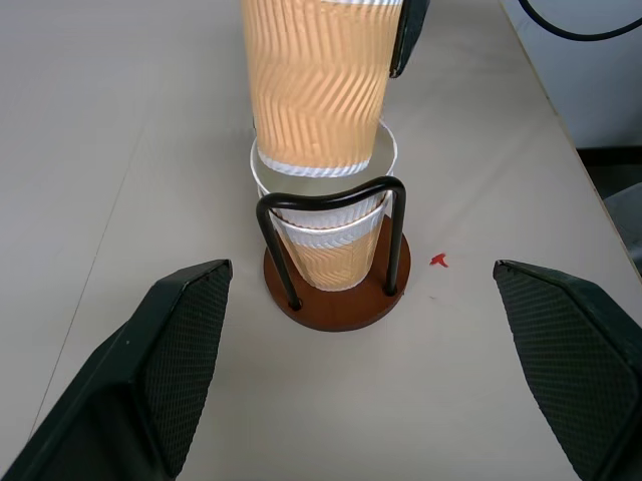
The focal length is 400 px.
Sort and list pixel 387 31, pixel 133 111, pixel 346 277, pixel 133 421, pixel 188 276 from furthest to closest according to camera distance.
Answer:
pixel 133 111 → pixel 346 277 → pixel 387 31 → pixel 188 276 → pixel 133 421

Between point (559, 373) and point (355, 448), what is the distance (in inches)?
6.78

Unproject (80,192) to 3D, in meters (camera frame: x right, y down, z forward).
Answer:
(-0.213, -0.043, 0.345)

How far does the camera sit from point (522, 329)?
9.2 cm

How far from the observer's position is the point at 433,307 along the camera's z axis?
262mm

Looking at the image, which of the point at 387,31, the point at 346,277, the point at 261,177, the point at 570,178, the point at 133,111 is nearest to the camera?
the point at 387,31

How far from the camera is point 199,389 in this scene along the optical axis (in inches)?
3.19

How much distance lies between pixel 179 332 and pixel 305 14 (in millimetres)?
102

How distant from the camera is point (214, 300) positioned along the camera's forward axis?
9.2cm

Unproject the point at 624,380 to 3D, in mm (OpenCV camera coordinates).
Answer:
(47, 22, 61)

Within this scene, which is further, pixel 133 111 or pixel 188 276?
pixel 133 111

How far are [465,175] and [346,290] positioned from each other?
0.472 ft

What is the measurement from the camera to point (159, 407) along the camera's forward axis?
0.211 ft

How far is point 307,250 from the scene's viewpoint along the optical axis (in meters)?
0.210

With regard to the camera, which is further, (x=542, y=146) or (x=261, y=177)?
(x=542, y=146)

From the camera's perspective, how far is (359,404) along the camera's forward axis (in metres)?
0.233

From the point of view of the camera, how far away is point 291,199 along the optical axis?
0.541 ft

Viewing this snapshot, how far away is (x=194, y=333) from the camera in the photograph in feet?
0.258

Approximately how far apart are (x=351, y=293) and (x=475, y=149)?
0.173 metres

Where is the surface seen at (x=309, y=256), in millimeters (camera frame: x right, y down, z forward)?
(-7, 8, 216)

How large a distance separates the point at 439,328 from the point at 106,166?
319mm

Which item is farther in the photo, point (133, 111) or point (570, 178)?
point (133, 111)
